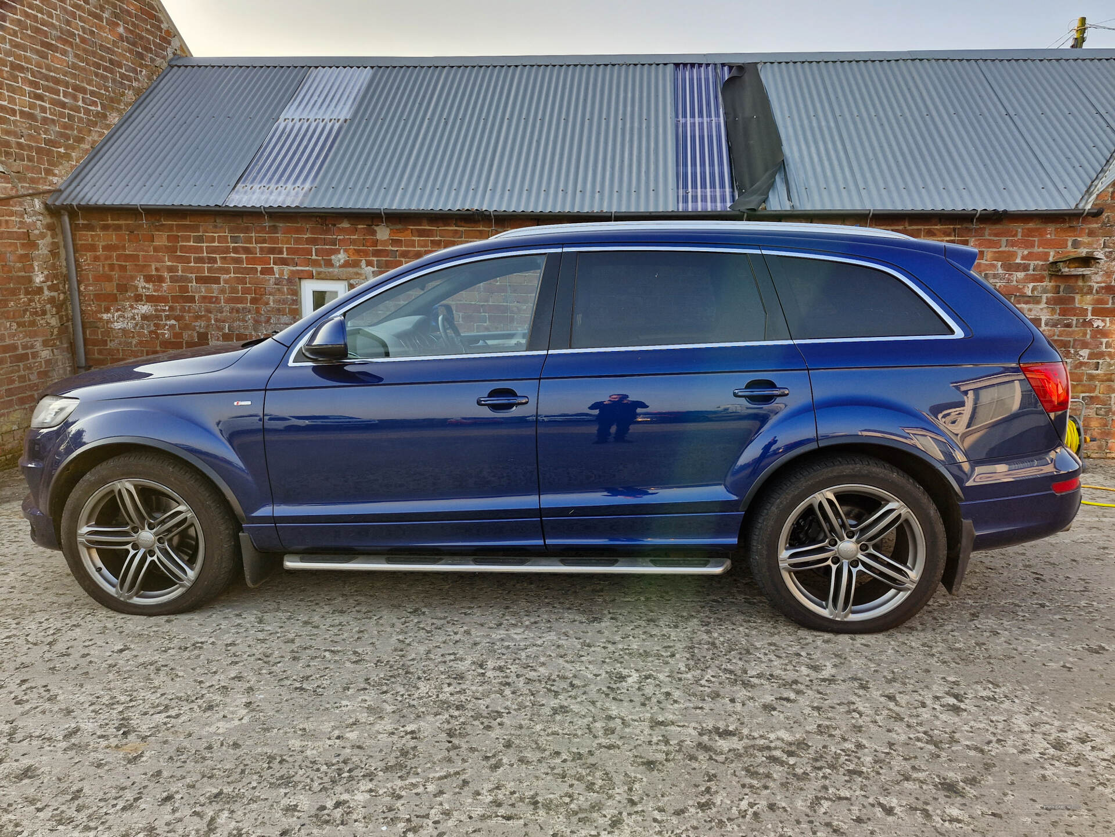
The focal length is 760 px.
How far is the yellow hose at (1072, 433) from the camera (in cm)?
364.3
